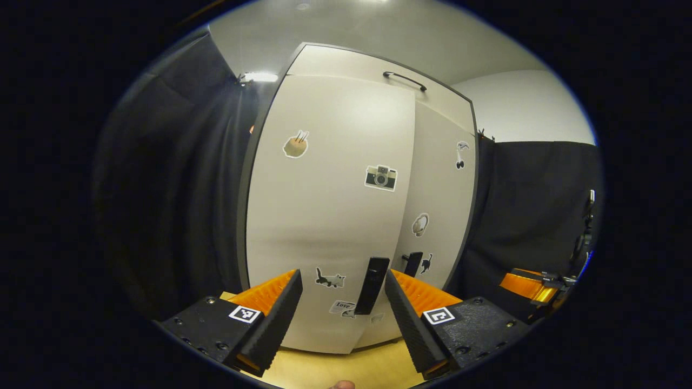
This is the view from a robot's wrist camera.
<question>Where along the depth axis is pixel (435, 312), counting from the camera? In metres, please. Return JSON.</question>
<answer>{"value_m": 0.063}</answer>
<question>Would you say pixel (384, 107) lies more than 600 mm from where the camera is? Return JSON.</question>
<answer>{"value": false}</answer>
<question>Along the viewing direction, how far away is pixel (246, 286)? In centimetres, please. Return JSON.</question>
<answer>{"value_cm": 23.3}</answer>
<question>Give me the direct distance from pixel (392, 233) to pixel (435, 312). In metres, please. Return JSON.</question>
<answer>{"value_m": 0.203}</answer>
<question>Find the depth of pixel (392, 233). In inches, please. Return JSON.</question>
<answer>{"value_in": 10.4}</answer>
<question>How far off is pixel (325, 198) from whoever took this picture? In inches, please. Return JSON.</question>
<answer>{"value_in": 9.7}</answer>
